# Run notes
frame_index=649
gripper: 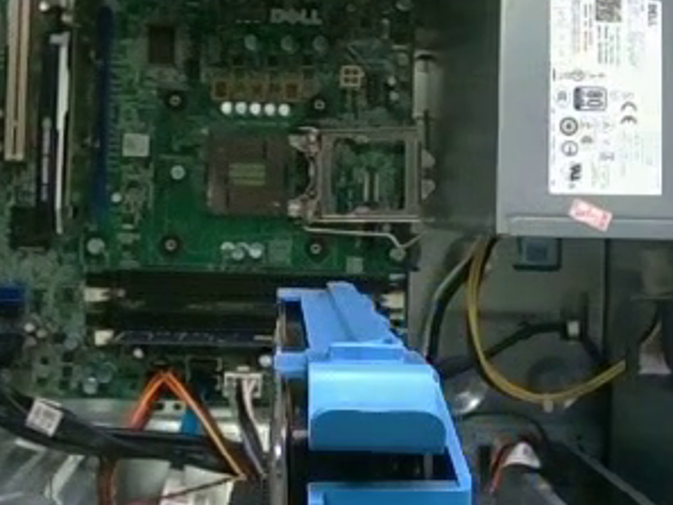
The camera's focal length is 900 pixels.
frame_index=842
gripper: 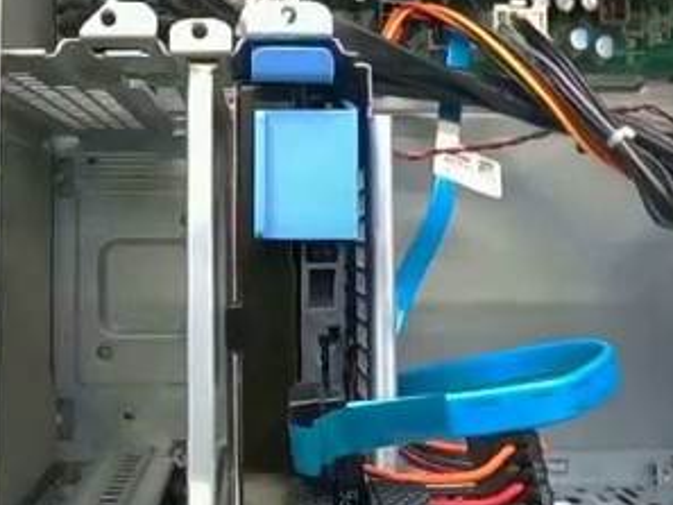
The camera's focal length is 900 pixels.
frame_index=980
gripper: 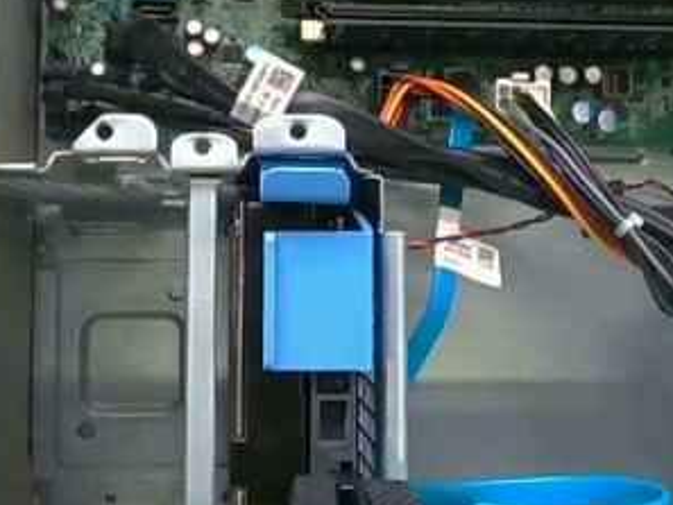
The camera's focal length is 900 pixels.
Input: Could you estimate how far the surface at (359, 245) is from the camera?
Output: Maybe 169 millimetres.
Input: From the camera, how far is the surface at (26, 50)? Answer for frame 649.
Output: Looks like 440 millimetres.
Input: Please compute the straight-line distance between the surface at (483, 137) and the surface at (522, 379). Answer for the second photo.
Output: Around 107 millimetres, point to point.
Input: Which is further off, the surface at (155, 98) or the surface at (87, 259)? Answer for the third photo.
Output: the surface at (87, 259)
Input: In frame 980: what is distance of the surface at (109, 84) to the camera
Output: The depth is 258 millimetres.
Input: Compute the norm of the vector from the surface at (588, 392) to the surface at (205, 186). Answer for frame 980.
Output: roughly 217 millimetres
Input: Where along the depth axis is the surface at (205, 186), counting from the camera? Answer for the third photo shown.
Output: Approximately 169 millimetres.
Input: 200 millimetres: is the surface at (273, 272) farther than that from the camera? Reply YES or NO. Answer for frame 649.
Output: YES
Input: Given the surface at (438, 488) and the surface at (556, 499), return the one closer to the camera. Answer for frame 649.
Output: It looks like the surface at (438, 488) is nearer.
